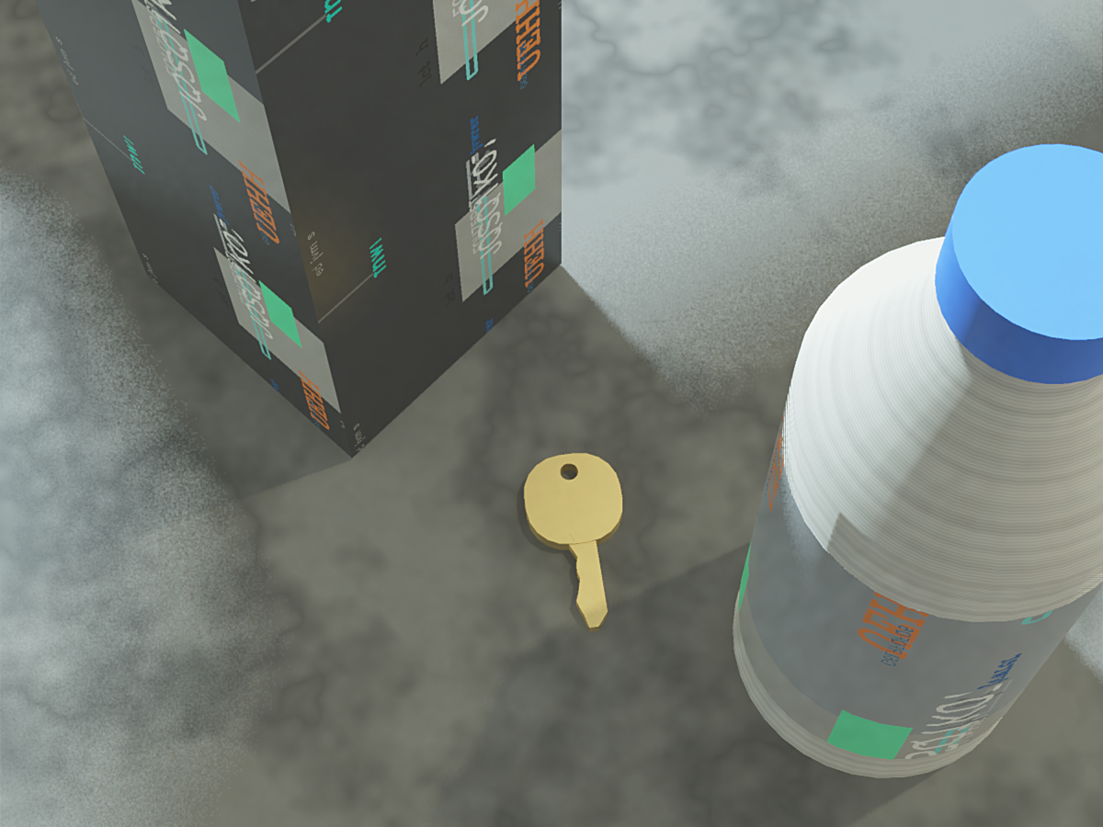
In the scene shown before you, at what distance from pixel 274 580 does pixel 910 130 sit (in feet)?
0.611

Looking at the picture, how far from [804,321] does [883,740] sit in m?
0.110

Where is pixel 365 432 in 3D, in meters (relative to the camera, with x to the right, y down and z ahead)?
(-0.041, 0.004, 0.409)

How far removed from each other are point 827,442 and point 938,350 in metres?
0.028

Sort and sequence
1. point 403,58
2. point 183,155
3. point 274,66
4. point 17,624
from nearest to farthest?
point 274,66 < point 403,58 < point 183,155 < point 17,624

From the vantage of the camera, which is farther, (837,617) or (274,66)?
(837,617)

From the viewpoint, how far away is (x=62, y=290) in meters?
0.432

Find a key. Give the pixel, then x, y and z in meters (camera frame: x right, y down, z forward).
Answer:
(576, 519), at (0.005, 0.023, 0.403)

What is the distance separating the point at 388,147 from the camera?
0.331 m

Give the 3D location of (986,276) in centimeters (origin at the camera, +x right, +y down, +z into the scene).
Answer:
(5.7, -1.8, 24.4)

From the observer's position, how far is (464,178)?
0.364 metres

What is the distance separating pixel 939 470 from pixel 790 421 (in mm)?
33

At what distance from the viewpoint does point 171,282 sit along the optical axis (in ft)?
1.380

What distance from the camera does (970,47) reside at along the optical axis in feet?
1.510

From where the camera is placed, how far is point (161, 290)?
17.01 inches

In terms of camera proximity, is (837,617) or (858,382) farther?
(837,617)

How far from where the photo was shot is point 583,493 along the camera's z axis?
0.405 meters

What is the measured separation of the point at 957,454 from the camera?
267mm
